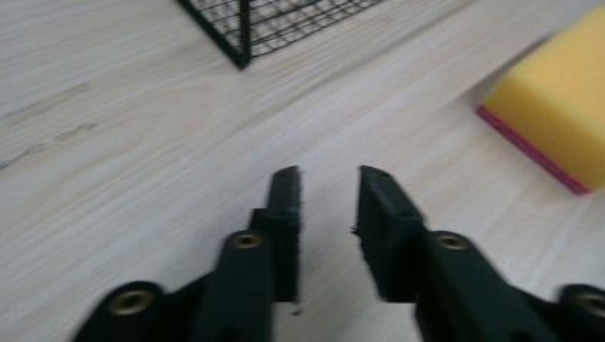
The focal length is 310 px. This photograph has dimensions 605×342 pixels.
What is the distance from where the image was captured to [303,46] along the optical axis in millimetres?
191

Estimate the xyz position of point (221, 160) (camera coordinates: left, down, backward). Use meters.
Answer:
(0.039, -0.005, -0.150)

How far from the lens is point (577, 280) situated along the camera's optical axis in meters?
0.14

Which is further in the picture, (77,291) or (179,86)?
(179,86)

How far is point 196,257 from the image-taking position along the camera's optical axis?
5.07 inches

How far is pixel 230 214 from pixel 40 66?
0.448ft

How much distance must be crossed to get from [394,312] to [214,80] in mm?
146

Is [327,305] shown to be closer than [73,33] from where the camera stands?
Yes

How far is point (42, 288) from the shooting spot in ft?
0.39

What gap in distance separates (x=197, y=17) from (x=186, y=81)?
0.05 metres

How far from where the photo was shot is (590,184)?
15.1 centimetres

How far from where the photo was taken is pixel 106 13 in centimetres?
18.9

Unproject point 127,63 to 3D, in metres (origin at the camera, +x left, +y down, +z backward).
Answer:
(0.098, -0.061, -0.173)

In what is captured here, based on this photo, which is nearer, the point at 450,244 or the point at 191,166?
the point at 450,244

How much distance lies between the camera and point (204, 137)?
0.15m

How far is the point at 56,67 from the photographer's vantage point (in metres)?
0.17

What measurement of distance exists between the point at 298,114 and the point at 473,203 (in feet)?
0.32

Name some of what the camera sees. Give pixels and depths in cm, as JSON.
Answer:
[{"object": "pink underside", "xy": [535, 151], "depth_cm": 16.3}]
